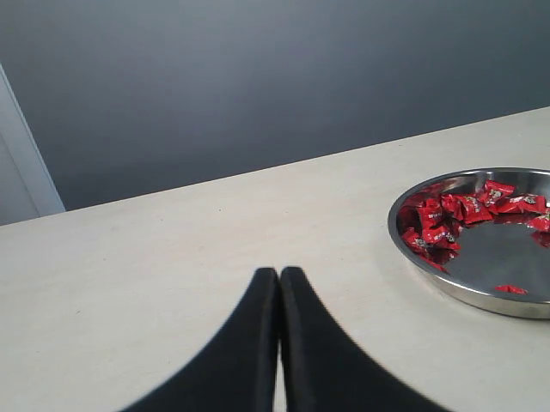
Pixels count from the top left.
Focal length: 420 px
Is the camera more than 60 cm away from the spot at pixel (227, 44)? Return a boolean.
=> true
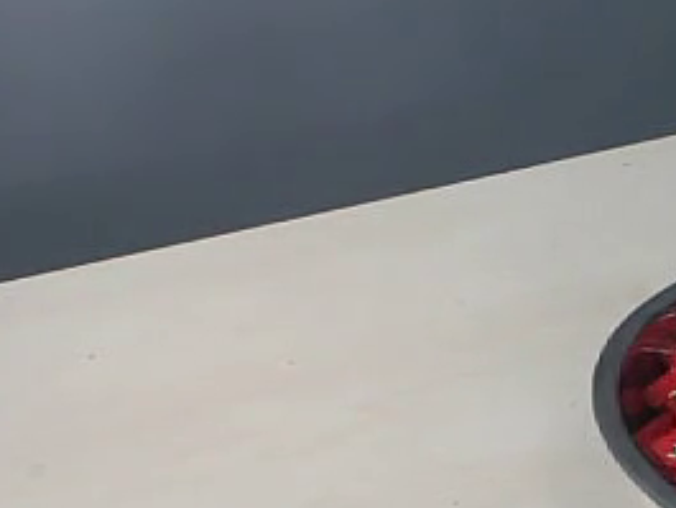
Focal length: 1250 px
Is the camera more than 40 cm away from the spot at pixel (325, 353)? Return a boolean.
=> true
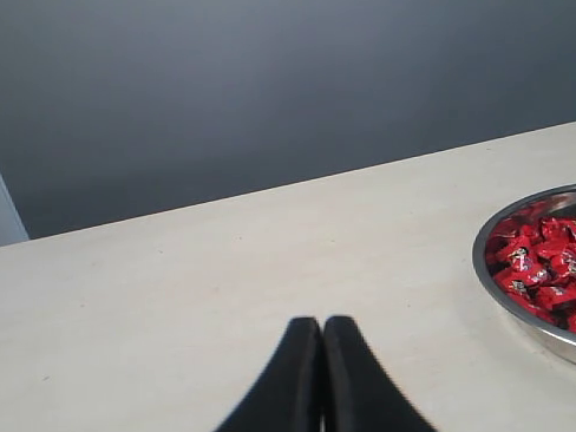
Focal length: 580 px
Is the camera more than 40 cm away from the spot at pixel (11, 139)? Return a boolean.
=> true
